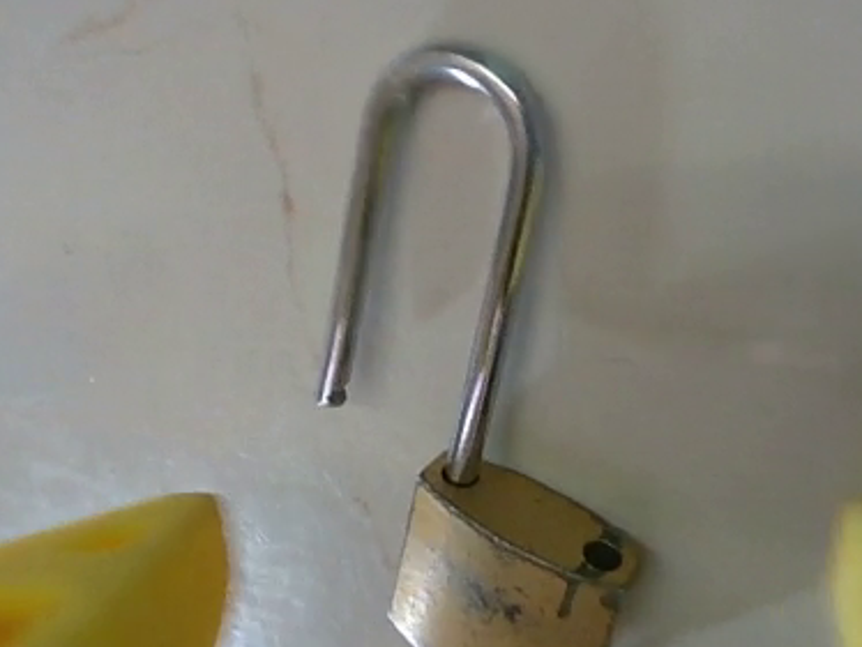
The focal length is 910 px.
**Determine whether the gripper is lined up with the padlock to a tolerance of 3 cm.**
Yes.

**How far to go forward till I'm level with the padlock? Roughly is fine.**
About 1 cm.

